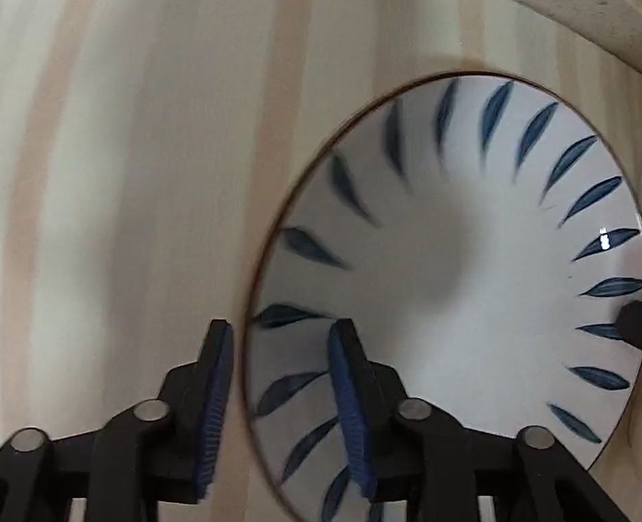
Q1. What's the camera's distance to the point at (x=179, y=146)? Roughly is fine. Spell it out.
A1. one hundred twenty-six millimetres

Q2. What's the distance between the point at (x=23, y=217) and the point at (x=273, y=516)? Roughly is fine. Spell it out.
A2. one hundred thirty-nine millimetres

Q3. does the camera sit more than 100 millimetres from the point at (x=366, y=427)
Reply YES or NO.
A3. NO

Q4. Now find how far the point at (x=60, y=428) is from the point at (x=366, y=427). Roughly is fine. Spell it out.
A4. one hundred ten millimetres

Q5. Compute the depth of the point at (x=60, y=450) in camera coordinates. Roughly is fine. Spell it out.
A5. sixty-six millimetres

